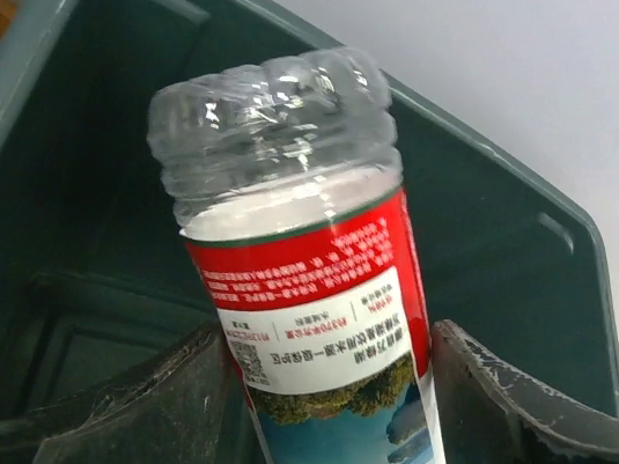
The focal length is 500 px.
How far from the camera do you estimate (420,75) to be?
0.281 meters

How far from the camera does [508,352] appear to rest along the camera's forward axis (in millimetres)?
313

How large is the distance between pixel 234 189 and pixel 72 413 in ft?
0.174

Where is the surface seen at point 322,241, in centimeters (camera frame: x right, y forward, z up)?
(0.3, 11.0, -0.2)

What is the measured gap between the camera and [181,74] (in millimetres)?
225

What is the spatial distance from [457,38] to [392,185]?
0.175 m

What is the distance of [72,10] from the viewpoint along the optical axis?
159 millimetres

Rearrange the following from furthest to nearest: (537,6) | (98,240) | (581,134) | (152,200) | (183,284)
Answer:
(183,284) → (98,240) → (152,200) → (581,134) → (537,6)

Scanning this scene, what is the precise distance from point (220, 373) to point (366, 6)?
206mm

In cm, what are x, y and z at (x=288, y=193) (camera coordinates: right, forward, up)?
(-0.4, 11.0, 0.8)

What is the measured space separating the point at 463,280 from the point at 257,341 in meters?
0.266

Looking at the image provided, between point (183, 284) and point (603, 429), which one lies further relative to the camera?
point (183, 284)

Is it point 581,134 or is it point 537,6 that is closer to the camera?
point 537,6

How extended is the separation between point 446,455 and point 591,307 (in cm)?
20.8

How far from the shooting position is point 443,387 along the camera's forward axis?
12.3cm

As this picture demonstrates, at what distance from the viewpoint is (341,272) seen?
0.113 m

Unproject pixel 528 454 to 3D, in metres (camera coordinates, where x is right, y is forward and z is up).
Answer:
(0.030, 0.065, -0.031)

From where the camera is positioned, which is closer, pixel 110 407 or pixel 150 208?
pixel 110 407

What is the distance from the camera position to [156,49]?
210 mm

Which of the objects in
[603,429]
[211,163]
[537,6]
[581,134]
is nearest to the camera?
[603,429]

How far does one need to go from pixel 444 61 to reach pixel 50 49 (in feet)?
0.638

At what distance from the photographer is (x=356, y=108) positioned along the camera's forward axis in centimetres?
11.6

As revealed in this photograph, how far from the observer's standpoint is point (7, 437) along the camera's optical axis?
0.227 feet
